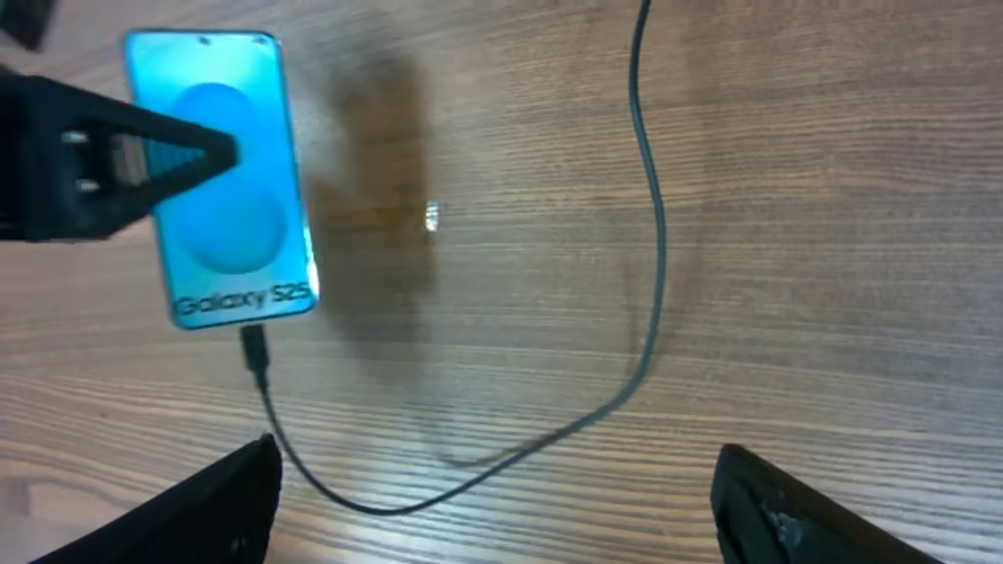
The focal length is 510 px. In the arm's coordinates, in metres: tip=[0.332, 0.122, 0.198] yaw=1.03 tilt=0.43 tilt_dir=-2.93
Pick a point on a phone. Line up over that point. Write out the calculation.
Phone: pixel (207, 79)
Going straight down, the gripper lands at: (607, 300)
Gap right in the picture: about -0.179 m
Gap up in the picture: about 0.112 m
Picture right, in the arm's axes = (cos(yaw), sin(yaw)) = (cos(1.03), sin(1.03)) = (0.515, 0.857)
Picture up, in the arm's axes = (-sin(yaw), cos(yaw)) = (-0.857, 0.515)
Move = gap right * picture right + gap up * picture up = -0.179 * (0.515, 0.857) + 0.112 * (-0.857, 0.515) = (-0.188, -0.096) m
New position = tip + move = (0.332, 0.122) + (-0.188, -0.096) = (0.144, 0.026) m
Length of the move = sqrt((-0.188)^2 + (-0.096)^2) = 0.211 m
Lined up before the move (within 0.02 m)? 0.211 >= 0.02, so no
